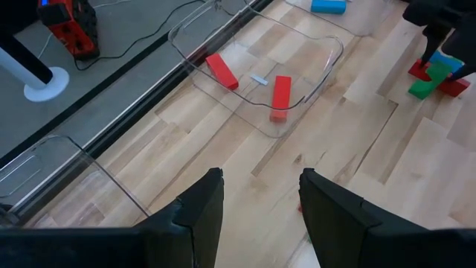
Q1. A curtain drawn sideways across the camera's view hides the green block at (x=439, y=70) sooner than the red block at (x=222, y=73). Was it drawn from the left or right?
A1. right

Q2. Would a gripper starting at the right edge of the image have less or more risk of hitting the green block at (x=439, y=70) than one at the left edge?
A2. more

